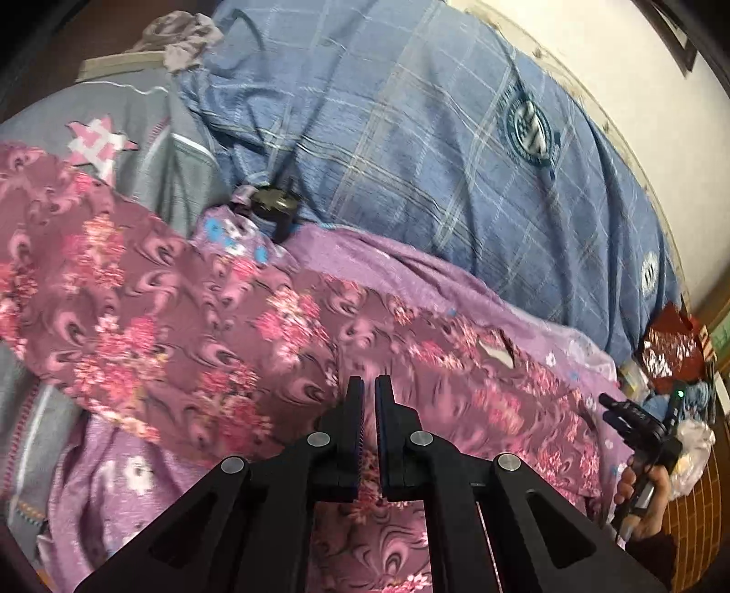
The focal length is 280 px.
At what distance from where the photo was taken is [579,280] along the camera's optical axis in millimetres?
486

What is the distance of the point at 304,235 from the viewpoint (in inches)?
15.65

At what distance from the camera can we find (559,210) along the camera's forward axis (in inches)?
16.53

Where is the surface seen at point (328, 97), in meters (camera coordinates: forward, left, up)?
(0.310, 0.056, 0.301)

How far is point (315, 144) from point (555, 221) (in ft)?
1.450

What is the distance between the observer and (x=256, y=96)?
28.4cm

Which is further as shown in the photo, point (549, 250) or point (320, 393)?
point (549, 250)

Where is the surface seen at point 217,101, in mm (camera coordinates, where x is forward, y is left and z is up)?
(273, 214, 297)

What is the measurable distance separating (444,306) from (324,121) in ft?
1.053

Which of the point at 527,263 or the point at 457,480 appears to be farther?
the point at 527,263

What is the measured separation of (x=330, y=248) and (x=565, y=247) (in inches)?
17.88

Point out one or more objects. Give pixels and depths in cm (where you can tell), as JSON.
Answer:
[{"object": "pink star", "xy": [96, 144]}, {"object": "blue plaid blanket", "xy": [434, 137], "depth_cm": 35.6}]

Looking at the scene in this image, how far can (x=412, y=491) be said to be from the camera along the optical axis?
0.060 meters

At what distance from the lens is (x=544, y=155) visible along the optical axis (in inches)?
14.68

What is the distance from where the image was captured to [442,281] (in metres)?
0.401

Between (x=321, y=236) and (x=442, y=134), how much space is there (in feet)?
0.800

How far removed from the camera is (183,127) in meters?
0.263
